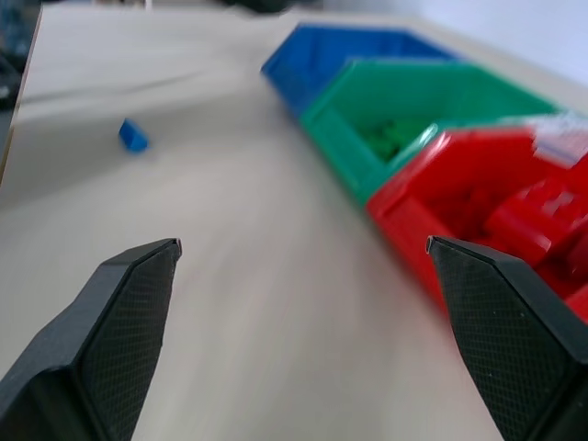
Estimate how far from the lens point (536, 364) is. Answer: ~6.2 centimetres
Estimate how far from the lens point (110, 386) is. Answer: ~6.2 centimetres
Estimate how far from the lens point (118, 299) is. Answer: ~6.6 centimetres
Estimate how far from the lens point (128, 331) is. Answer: ~6.8 centimetres
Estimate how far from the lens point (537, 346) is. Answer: ~6.1 centimetres
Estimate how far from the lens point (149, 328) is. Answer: ~7.9 centimetres
